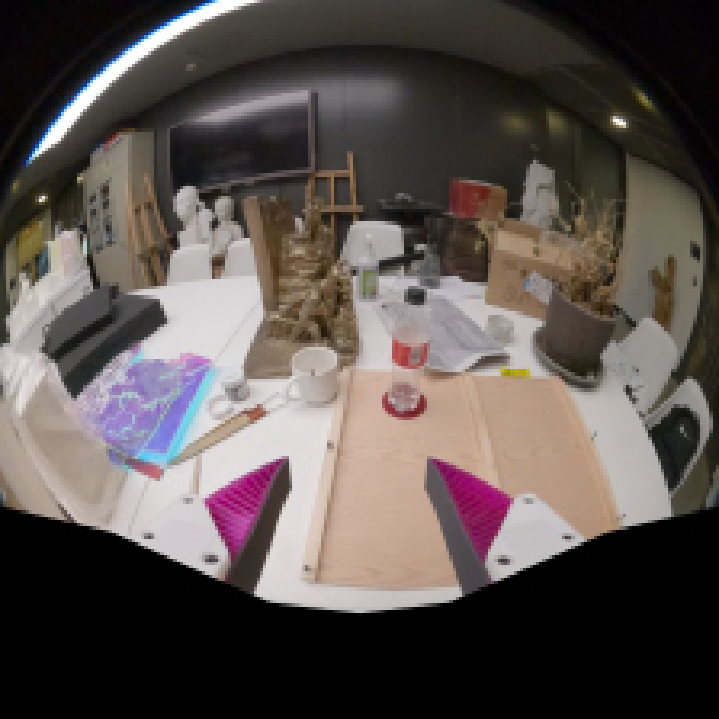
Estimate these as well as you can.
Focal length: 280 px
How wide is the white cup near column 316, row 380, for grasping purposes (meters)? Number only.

0.083

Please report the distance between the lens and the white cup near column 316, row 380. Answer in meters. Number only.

0.500

